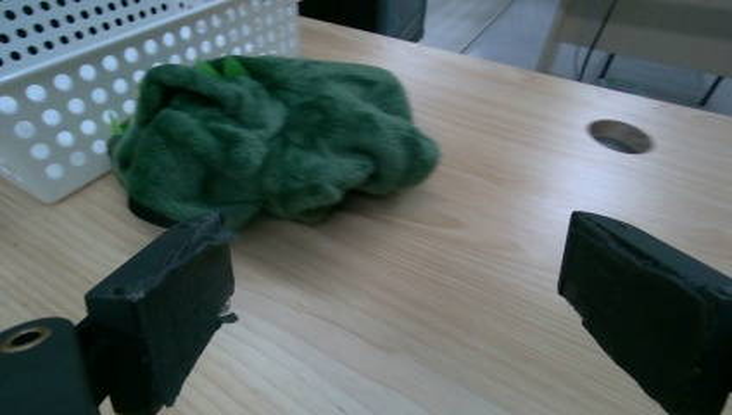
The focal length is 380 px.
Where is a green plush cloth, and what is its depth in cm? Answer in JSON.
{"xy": [277, 144], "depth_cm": 20.0}
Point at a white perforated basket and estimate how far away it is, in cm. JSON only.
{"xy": [104, 78], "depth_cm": 24.3}
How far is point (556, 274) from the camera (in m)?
0.210
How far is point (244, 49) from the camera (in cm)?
33.4
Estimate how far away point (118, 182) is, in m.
0.262
